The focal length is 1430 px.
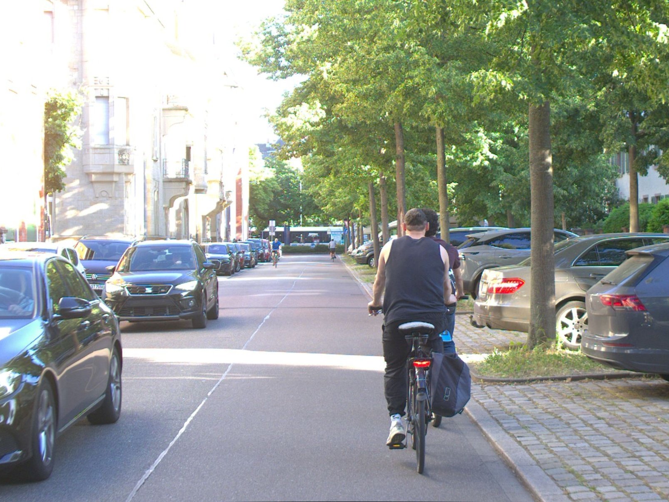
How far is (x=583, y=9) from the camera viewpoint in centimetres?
1467

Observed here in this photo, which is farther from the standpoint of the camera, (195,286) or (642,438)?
(195,286)

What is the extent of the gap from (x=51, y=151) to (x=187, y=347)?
22.1m

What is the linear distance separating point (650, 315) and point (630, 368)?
1.76 ft

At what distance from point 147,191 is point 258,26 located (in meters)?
22.2

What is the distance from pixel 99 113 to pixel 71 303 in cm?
4940

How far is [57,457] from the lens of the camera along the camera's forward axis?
9028 mm

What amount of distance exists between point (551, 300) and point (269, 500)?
7809mm

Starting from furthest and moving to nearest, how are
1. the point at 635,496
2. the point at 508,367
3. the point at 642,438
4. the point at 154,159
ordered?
the point at 154,159 > the point at 508,367 > the point at 642,438 > the point at 635,496

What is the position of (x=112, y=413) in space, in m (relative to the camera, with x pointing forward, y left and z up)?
(11.96, 1.85, -1.34)

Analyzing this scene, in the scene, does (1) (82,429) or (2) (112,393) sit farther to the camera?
(2) (112,393)

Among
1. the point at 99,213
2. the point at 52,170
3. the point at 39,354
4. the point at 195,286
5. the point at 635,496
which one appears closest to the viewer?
the point at 635,496

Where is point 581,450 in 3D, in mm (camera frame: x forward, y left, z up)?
(10160, -1753, -1404)

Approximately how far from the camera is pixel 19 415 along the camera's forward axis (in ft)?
28.7

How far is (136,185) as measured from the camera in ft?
194

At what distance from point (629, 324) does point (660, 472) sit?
3.83 metres

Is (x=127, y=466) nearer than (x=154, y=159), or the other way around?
(x=127, y=466)

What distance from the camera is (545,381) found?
573 inches

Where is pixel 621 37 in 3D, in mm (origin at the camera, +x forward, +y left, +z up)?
(14514, -2914, 2148)

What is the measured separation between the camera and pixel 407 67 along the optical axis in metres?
25.9

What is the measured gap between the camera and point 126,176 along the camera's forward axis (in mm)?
58932

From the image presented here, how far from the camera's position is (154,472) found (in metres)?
9.38

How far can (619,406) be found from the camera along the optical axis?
12496 millimetres
